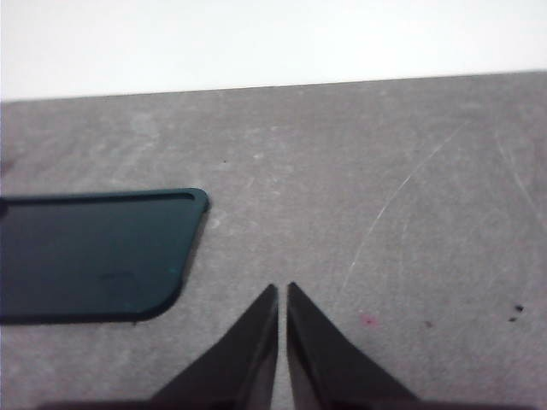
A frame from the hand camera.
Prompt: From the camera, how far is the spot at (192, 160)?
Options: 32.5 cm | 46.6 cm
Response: 46.6 cm

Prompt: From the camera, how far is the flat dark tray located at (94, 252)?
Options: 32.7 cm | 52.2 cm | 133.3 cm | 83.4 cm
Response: 32.7 cm

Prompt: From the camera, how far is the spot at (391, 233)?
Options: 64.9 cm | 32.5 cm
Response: 32.5 cm

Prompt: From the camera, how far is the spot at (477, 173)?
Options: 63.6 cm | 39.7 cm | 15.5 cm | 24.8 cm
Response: 39.7 cm

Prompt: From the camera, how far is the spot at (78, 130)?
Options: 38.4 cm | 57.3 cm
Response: 57.3 cm

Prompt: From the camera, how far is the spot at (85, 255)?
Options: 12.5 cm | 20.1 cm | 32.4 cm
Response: 32.4 cm

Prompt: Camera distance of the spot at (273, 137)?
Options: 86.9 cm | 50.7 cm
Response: 50.7 cm

